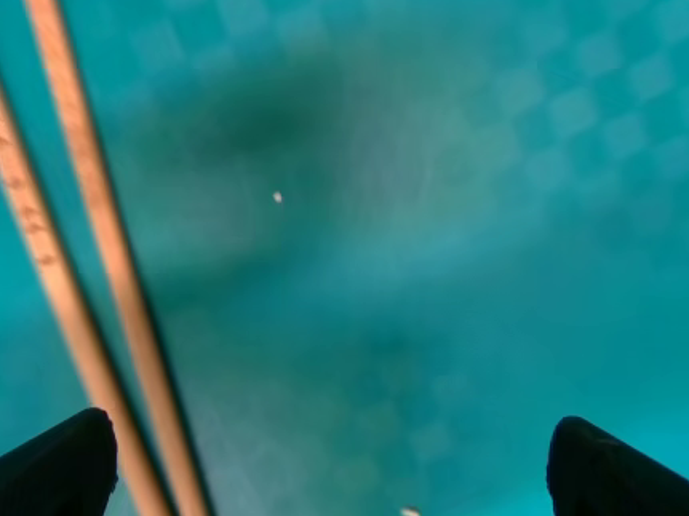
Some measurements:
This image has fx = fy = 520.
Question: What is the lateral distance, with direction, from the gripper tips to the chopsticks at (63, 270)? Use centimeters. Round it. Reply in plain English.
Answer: Taken left-right from the claw, the chopsticks at (63, 270) is located 7 centimeters left.

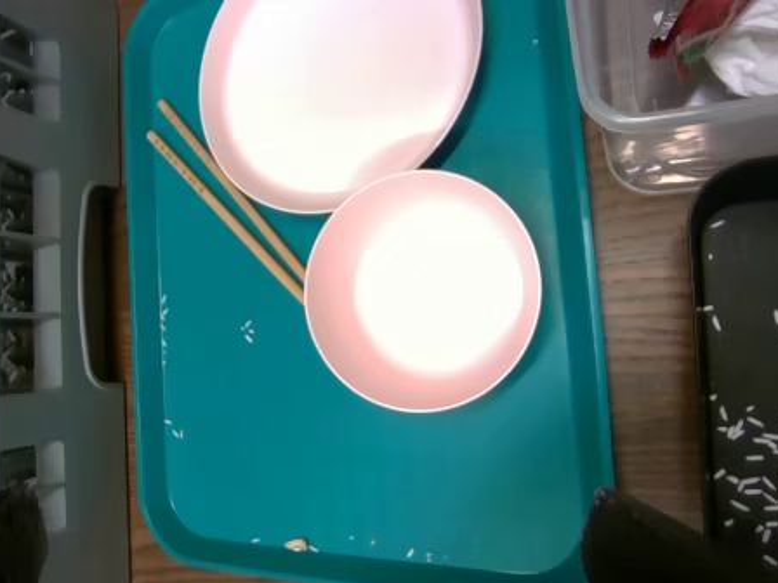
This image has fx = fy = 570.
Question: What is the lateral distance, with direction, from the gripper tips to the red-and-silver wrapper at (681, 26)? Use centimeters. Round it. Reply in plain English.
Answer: Taken left-right from the claw, the red-and-silver wrapper at (681, 26) is located 14 centimeters right.

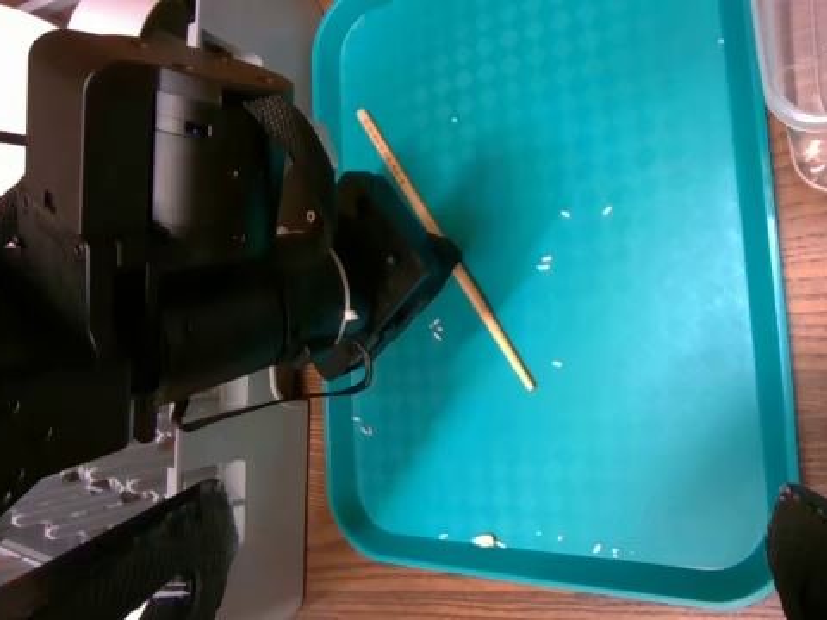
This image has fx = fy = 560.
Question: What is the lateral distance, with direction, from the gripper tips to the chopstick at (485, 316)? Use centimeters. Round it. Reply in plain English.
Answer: Taken left-right from the claw, the chopstick at (485, 316) is located 1 centimeter left.

